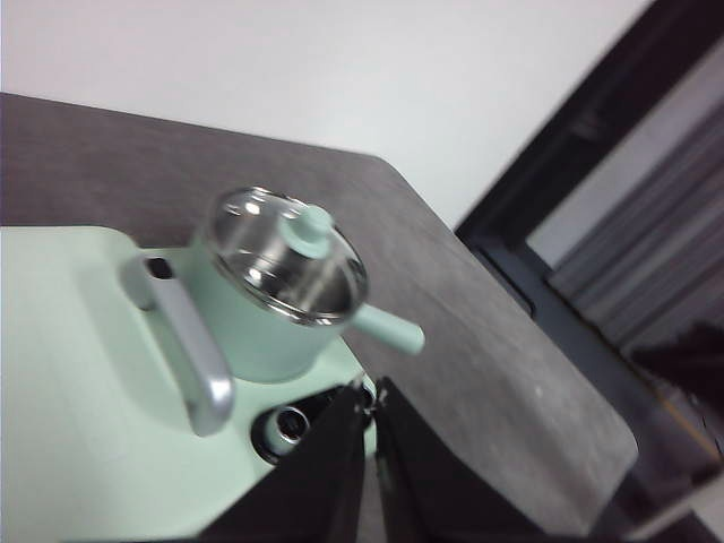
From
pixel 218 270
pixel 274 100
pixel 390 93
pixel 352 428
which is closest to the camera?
pixel 352 428

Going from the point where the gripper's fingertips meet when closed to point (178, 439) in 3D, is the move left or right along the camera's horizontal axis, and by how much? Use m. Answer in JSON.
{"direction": "left", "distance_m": 0.124}

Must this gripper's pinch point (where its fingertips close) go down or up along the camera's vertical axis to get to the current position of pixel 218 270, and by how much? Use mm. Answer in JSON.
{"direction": "up", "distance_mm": 31}

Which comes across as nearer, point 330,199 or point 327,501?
point 327,501

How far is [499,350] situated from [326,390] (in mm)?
444

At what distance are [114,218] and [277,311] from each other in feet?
0.945

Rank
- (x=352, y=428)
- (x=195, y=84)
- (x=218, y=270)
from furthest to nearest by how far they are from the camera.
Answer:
(x=195, y=84) → (x=218, y=270) → (x=352, y=428)

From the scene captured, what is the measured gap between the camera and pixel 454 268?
96.8 centimetres

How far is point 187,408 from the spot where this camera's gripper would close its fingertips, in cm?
26.4

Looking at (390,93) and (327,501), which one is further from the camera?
(390,93)

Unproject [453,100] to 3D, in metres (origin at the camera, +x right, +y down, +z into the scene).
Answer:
(0.187, -0.391, 1.169)

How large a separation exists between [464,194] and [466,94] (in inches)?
16.66

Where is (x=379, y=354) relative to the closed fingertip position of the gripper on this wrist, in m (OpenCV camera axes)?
(0.011, 0.077, 0.537)

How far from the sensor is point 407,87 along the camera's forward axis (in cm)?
104.4

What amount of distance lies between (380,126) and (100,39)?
0.579m

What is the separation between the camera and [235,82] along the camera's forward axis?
0.790m

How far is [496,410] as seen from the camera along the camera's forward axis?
0.716 metres

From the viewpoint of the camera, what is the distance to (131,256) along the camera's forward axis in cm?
42.2

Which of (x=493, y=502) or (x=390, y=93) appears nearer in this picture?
(x=493, y=502)

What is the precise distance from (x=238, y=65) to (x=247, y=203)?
40.1 centimetres

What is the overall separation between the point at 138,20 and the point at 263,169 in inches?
10.49

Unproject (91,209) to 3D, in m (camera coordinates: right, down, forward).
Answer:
(-0.301, -0.067, 0.557)

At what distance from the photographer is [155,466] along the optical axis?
12.23 inches

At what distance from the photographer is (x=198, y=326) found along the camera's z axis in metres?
0.353

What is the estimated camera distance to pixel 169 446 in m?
0.324

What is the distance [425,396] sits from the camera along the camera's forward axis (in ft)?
2.138

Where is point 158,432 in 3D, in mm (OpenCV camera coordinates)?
(-134, 102, 327)
